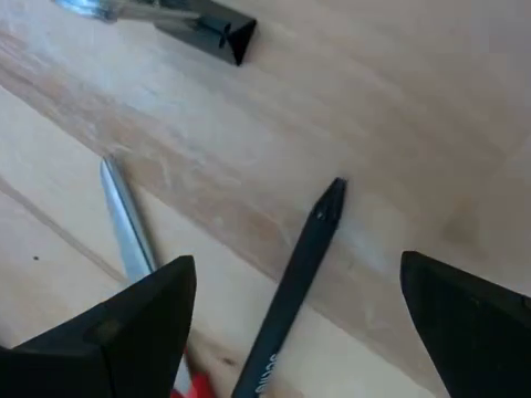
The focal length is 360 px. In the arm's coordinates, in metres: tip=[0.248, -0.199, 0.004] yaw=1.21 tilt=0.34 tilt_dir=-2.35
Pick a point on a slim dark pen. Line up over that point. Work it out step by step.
Slim dark pen: at (321, 224)
Spot straight below the gripper: (298, 258)
Error right in the picture ~ 0.007 m
Error up in the picture ~ 0.011 m
Picture right, in the arm's axes = (cos(yaw), sin(yaw)) = (cos(1.21), sin(1.21)) = (0.353, 0.936)
Picture up, in the arm's axes = (-sin(yaw), cos(yaw)) = (-0.936, 0.353)
Move = error right * picture right + error up * picture up = 0.007 * (0.353, 0.936) + 0.011 * (-0.936, 0.353) = (-0.008, 0.010) m
New position = tip + move = (0.248, -0.199) + (-0.008, 0.010) = (0.240, -0.189) m
Distance to move = sqrt((-0.008)**2 + 0.010**2) = 0.013 m
Lined up already (within 0.02 m)? 0.013 < 0.02, so yes
